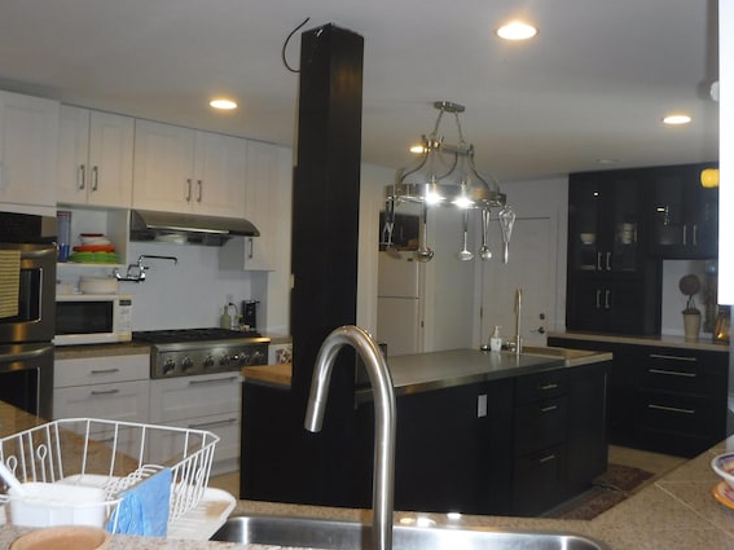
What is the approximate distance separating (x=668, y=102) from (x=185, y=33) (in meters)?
2.43

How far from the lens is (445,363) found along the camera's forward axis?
10.9ft

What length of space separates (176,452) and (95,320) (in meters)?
1.00

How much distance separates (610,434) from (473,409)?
108 inches

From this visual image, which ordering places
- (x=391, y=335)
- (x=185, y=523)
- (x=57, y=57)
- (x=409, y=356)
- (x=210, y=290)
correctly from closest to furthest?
(x=185, y=523) < (x=57, y=57) < (x=409, y=356) < (x=210, y=290) < (x=391, y=335)

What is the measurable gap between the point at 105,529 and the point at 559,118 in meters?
3.58

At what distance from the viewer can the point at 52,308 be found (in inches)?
139

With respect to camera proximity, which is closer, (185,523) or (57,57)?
(185,523)

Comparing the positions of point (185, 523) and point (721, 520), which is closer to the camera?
point (185, 523)

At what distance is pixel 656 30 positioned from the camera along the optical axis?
7.99 feet

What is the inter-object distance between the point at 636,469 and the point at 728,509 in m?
3.59

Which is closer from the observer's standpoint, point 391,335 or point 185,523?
point 185,523

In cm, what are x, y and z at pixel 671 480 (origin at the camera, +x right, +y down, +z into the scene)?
(70, 47, 147)

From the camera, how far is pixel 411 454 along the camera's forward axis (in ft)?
8.99

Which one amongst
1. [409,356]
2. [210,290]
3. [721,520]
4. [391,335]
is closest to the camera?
[721,520]

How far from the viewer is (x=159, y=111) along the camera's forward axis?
391 cm

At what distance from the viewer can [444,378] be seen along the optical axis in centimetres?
285

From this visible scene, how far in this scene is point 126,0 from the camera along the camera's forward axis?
2350 millimetres

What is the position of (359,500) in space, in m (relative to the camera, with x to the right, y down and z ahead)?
(-0.03, 0.89, 2.56)

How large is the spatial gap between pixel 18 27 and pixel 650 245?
462 cm

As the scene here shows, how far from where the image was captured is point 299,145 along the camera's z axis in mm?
2570

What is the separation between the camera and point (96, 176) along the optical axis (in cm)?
389

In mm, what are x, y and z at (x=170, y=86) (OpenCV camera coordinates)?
(-1006, -966, 3366)
